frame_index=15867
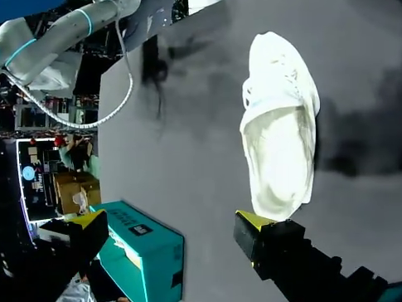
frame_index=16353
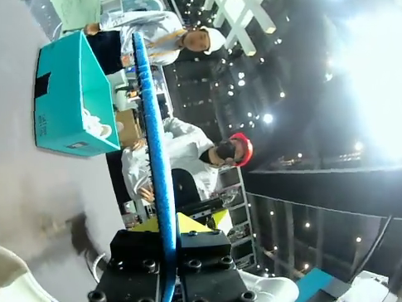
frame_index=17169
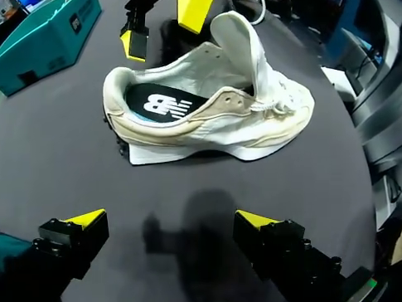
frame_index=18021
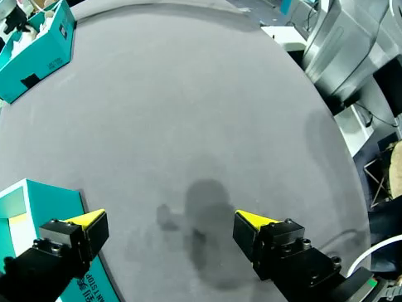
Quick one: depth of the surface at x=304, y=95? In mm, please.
375

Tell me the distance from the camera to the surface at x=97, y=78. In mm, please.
352

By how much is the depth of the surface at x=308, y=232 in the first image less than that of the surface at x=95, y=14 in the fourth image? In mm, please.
220

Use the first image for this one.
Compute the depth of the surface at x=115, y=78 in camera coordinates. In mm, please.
665

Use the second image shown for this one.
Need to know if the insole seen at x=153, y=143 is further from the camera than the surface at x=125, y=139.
no

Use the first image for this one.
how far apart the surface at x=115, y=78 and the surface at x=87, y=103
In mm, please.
1696

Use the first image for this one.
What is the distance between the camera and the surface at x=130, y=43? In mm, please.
1891

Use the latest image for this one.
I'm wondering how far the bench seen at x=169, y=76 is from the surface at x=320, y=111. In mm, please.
383

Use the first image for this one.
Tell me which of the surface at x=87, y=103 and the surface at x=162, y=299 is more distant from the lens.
surface at x=87, y=103

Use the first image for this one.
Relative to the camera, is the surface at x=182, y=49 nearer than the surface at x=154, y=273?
no

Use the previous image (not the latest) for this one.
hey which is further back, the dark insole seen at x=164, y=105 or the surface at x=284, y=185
surface at x=284, y=185

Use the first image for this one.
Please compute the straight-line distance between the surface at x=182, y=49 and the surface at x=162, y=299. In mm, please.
716

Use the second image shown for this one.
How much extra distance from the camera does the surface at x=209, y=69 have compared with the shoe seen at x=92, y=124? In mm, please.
6506

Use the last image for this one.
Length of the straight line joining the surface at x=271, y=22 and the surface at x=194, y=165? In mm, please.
2297

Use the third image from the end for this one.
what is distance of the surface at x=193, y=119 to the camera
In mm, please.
6708

